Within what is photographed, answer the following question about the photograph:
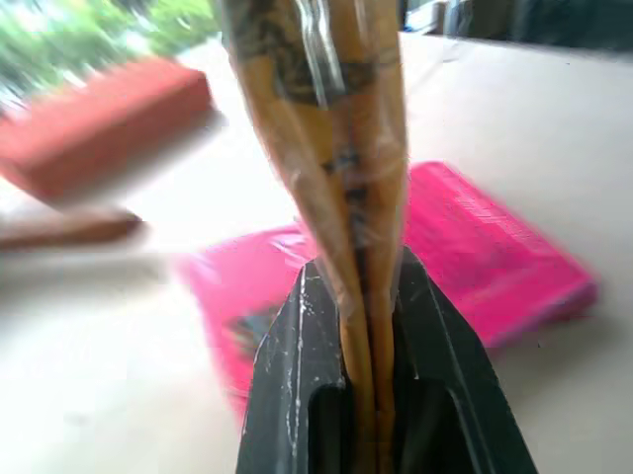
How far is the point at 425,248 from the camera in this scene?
0.238 meters

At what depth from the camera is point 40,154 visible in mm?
350

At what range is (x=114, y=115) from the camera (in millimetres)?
391

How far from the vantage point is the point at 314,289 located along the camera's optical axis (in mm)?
70

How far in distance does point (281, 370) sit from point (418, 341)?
2.1cm

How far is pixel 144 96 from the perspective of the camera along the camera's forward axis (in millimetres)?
413

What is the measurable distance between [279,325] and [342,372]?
0.014 meters

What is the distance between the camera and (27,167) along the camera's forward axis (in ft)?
1.136

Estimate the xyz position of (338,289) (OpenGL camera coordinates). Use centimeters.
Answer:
(0.3, -0.8, -6.0)

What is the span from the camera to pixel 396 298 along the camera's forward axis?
2.59 inches

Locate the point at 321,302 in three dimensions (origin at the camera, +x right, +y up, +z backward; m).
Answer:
(0.001, -0.011, -0.067)

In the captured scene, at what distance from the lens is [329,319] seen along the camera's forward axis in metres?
0.064

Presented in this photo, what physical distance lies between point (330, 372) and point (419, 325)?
1.7cm

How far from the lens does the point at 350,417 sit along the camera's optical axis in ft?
0.197

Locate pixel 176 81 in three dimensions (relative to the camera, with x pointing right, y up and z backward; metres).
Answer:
(-0.157, 0.177, -0.435)
